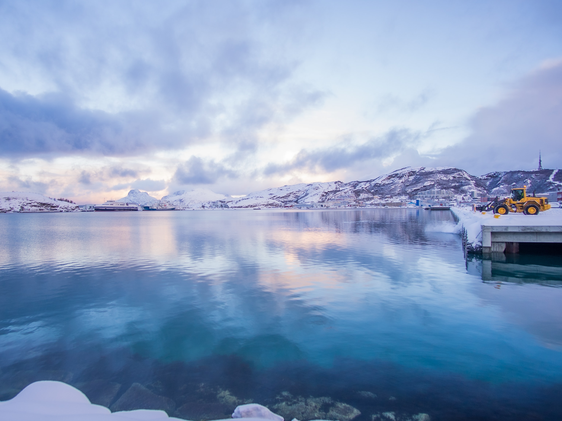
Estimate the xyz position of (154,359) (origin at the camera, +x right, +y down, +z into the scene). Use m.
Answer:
(-3.99, 4.69, 9.42)

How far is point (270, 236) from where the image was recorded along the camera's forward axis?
4606 cm

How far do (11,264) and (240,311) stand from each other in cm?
2394

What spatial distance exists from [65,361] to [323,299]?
1097cm

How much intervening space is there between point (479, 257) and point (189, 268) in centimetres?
2368

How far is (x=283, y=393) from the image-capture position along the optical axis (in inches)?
302

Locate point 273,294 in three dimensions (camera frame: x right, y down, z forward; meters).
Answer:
(-0.47, 4.54, 16.53)

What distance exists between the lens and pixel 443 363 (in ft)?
30.8

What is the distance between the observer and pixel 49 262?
84.9ft

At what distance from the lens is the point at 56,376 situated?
8333 millimetres

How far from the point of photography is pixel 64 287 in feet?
58.6

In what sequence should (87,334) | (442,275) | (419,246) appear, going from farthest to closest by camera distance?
1. (419,246)
2. (442,275)
3. (87,334)

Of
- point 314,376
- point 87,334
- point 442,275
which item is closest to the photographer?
point 314,376

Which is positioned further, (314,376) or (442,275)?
(442,275)

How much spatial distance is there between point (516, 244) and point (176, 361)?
30324 mm

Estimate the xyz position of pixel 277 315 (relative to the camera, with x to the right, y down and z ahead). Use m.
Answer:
(-0.19, 4.57, 13.34)

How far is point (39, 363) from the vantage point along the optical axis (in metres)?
9.06

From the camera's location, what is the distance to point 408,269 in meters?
22.7

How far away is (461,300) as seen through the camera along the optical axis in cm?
1583

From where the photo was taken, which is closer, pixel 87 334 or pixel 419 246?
pixel 87 334

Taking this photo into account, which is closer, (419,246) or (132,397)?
(132,397)

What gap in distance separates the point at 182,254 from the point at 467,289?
23371 millimetres

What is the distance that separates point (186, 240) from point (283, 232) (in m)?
18.0
